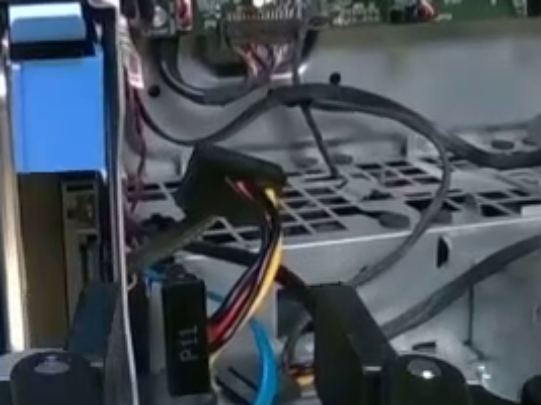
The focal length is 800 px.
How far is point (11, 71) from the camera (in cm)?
18.1
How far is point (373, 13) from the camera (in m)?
0.344
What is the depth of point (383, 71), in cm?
36.3
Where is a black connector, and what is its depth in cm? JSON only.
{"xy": [207, 191], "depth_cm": 19.4}
